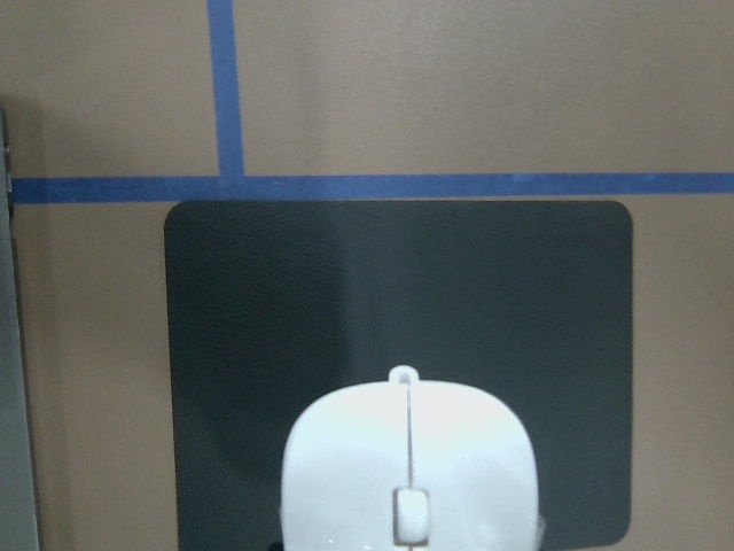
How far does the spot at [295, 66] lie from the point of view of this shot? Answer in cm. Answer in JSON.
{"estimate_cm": 22.1}
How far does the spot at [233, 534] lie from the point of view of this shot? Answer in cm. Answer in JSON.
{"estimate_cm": 22.6}
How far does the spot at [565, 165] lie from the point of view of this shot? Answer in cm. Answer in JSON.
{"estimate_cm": 24.4}
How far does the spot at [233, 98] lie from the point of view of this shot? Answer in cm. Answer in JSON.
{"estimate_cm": 21.7}
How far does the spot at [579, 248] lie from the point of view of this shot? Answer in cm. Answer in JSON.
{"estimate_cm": 24.7}
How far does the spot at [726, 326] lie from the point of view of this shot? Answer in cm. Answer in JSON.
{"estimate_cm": 26.3}
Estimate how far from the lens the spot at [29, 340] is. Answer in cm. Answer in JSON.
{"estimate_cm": 20.9}
